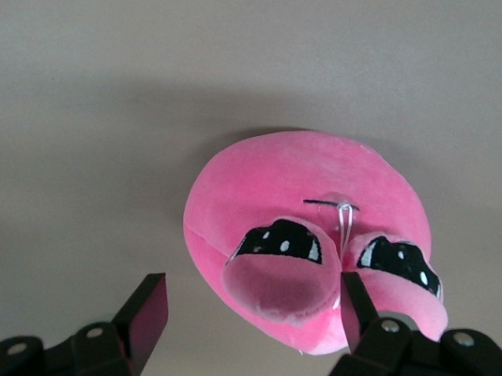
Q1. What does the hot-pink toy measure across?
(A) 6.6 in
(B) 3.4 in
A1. A

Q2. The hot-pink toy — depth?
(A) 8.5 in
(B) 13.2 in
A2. A

